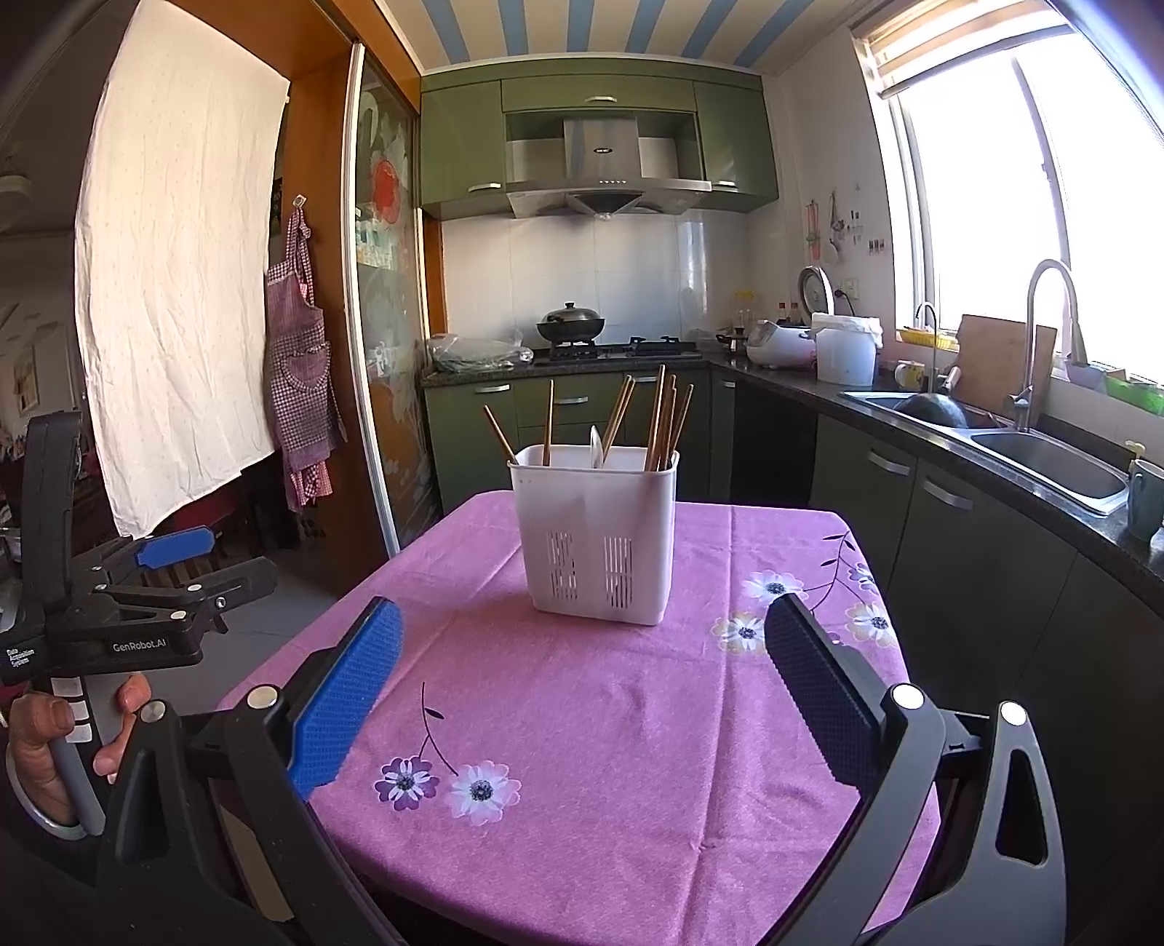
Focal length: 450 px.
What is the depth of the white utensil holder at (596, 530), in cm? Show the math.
Real size ~ 13.8 cm
Edge pixels: (519, 529), (673, 538)
Size in pixels = sqrt((673 - 519)**2 + (538 - 529)**2) = 154 px
Depth = focal length * real size / size in pixels = 450 * 13.8 / 154 = 40.3 cm
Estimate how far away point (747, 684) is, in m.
0.322
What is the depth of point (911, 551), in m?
0.698
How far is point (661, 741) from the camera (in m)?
0.279
